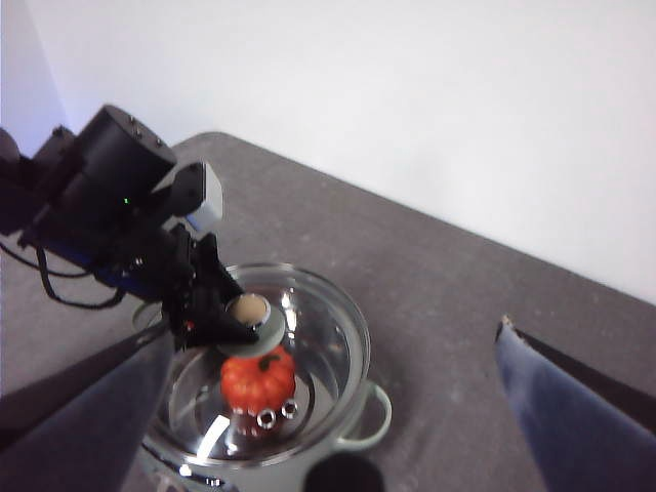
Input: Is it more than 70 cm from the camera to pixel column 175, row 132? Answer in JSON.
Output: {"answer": true}
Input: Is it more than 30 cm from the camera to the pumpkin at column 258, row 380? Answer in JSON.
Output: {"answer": true}
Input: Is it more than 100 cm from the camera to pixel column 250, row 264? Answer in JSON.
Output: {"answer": false}
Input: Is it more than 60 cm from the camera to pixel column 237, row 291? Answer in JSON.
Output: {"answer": false}
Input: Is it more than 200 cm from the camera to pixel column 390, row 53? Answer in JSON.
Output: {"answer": false}
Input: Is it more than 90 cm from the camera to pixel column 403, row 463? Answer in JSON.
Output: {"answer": false}
